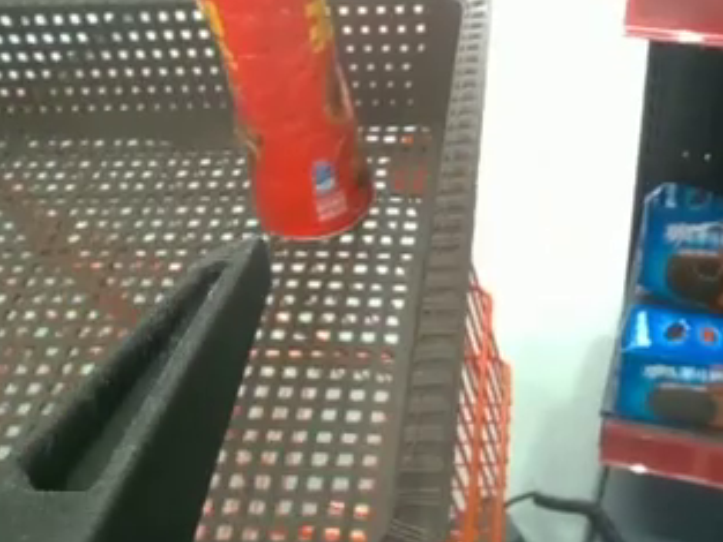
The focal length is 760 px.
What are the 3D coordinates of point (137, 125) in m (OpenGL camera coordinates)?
(-0.135, 0.089, -0.503)

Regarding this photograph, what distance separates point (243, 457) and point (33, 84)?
0.990 ft

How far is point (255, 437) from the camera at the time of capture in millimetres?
329

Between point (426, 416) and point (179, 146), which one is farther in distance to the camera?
point (179, 146)

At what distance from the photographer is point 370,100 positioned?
0.47 m

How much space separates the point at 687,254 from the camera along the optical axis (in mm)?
645

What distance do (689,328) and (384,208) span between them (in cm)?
28.5

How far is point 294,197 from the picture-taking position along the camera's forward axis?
38.1 cm

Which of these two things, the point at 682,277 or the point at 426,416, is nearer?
the point at 426,416

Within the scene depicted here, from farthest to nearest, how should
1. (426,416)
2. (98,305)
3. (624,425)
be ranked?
(624,425) → (98,305) → (426,416)

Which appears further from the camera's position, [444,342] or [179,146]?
[179,146]

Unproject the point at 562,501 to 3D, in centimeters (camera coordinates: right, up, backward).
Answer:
(28.3, -32.8, -102.3)

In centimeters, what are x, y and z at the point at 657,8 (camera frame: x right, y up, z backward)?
(13.0, 11.7, -32.3)

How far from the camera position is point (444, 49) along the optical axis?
1.443 ft

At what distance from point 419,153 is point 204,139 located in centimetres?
13.4

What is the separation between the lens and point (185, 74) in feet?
1.58

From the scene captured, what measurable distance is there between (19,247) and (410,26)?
0.796 ft

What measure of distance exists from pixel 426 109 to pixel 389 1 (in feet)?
0.21

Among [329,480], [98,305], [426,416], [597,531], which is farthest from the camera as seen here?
[597,531]

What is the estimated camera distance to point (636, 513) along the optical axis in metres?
0.98

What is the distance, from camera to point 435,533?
0.21 meters

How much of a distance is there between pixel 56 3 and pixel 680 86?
50.5cm

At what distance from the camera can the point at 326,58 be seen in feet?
1.11
